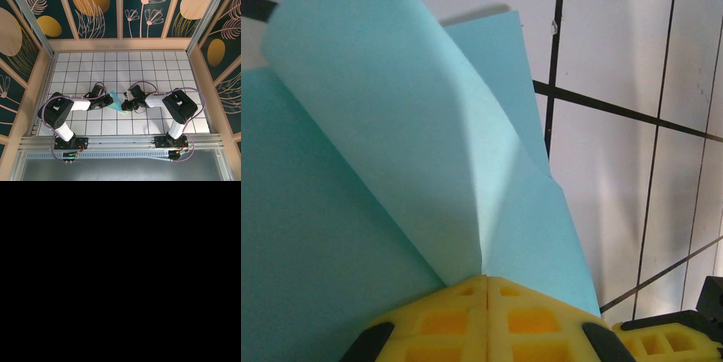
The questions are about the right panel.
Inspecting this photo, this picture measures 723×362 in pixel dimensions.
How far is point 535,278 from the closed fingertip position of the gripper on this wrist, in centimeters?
2.4

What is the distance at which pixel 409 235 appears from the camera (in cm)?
7.5

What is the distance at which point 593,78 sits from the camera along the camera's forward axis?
12.1cm

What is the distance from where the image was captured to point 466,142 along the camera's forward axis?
0.260 ft

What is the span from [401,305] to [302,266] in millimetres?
27

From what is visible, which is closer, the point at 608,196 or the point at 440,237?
the point at 440,237

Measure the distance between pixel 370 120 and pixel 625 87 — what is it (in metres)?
0.123

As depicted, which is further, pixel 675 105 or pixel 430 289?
pixel 675 105

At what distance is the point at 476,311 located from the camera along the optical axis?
0.069m

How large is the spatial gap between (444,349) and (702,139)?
256mm

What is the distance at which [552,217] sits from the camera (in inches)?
4.38

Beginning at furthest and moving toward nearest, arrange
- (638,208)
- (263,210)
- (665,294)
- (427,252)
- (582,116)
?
1. (665,294)
2. (638,208)
3. (582,116)
4. (427,252)
5. (263,210)

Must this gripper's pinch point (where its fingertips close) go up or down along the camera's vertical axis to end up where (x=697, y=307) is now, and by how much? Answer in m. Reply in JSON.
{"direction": "down", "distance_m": 0.037}

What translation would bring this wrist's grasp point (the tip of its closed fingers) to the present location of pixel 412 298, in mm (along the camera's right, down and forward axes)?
(-19, -4, -16)

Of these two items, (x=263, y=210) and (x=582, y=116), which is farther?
(x=582, y=116)

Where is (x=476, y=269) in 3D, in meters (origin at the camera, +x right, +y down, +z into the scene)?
(-0.001, 0.026, 0.089)

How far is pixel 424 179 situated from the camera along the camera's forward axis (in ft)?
0.241

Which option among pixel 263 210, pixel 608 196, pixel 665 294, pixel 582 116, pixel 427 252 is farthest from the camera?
pixel 665 294

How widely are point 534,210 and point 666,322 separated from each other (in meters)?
0.098

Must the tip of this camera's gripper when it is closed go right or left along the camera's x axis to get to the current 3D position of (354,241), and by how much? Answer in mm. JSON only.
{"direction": "left", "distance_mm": 30}

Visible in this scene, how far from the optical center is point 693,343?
12.9 cm

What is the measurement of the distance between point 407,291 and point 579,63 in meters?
0.100

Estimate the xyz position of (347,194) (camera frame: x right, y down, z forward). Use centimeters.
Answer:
(-2.9, 0.3, 6.5)

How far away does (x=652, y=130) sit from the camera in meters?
0.166

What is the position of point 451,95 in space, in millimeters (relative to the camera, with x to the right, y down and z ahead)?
(-7, -22, 74)

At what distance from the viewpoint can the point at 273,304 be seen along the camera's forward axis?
58mm

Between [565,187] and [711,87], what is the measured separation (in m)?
0.197
